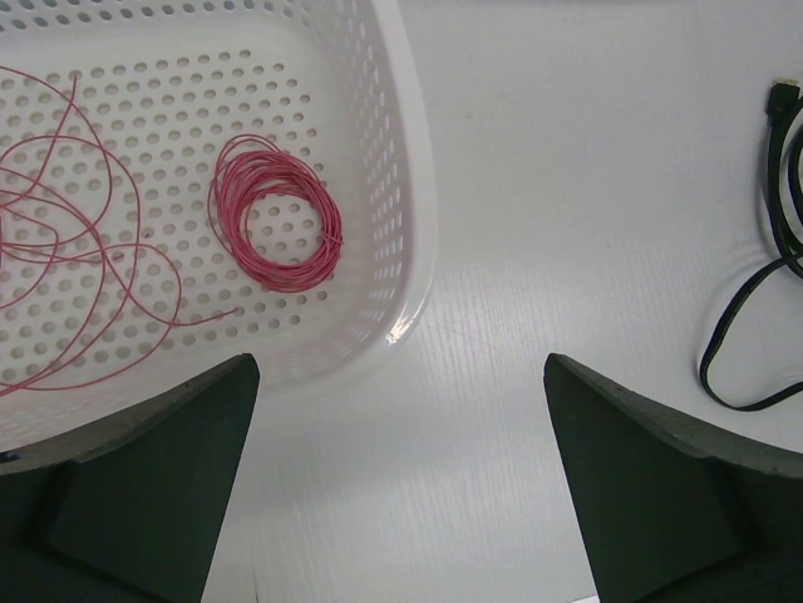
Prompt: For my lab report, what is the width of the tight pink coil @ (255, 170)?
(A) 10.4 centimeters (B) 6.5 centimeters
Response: B

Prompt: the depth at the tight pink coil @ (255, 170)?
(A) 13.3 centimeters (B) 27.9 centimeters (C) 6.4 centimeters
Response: B

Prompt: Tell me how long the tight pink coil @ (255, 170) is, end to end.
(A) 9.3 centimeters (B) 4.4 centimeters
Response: A

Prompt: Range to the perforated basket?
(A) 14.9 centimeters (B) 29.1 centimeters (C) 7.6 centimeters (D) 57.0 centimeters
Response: B

